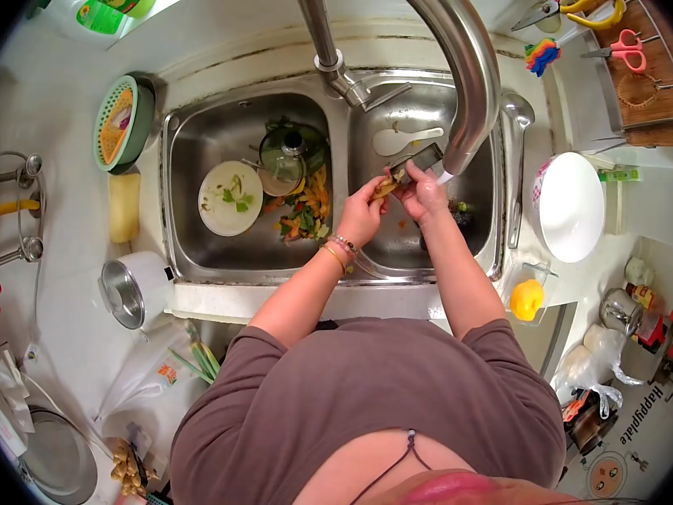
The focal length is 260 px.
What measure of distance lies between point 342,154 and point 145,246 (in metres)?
0.542

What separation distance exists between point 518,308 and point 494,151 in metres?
0.322

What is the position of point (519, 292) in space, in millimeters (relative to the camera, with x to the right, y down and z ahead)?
(362, 81, 414)

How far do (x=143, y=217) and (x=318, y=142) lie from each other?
490 mm

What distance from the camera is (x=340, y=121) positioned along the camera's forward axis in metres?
0.457

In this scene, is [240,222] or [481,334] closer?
[481,334]

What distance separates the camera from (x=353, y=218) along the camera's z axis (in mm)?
405

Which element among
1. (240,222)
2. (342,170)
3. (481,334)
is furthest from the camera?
(240,222)

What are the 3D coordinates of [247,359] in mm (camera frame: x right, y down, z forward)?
(-106, 128, 278)

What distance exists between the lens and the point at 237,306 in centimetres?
55.9

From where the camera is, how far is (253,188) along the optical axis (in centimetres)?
59.4

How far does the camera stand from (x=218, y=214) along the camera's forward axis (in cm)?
62.1

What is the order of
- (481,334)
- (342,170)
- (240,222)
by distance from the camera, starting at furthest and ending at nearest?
(240,222) → (342,170) → (481,334)

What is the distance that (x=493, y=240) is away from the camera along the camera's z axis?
0.470 metres

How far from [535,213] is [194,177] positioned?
80.4 cm

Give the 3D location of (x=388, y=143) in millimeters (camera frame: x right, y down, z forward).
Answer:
(124, -265, 580)

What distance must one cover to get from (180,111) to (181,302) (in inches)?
18.67

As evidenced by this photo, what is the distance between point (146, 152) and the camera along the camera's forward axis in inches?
19.27

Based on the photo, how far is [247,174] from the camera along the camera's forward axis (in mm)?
598

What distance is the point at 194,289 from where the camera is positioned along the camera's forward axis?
0.548 metres

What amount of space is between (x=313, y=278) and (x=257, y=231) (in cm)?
36.2

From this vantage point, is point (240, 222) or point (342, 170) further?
point (240, 222)

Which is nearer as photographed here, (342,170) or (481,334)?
(481,334)
